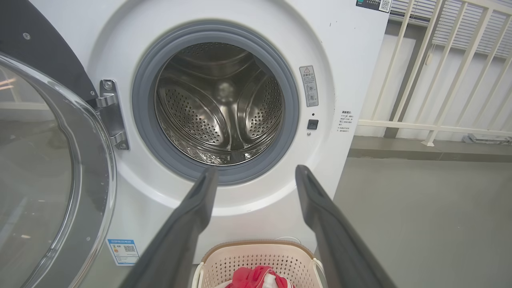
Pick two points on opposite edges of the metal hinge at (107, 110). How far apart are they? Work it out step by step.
True size ~ 12.8 cm
Edges: (101, 80), (116, 147)
Apparent size = sqrt((116 - 101)**2 + (147 - 80)**2) = 69 px
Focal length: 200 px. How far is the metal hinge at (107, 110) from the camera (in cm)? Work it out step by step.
Depth = focal length * true size / apparent size = 200 * 12.8 / 69 = 37.1 cm
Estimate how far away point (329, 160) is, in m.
0.455
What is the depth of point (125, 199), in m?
0.439
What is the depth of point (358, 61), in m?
0.369
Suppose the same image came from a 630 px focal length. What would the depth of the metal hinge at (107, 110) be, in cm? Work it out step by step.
Depth = focal length * true size / apparent size = 630 * 12.8 / 69 = 116.9 cm
